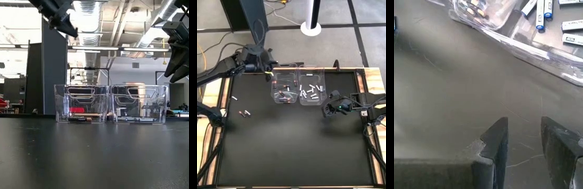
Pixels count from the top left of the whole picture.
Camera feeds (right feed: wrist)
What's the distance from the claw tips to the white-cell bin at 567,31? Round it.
17 centimeters.

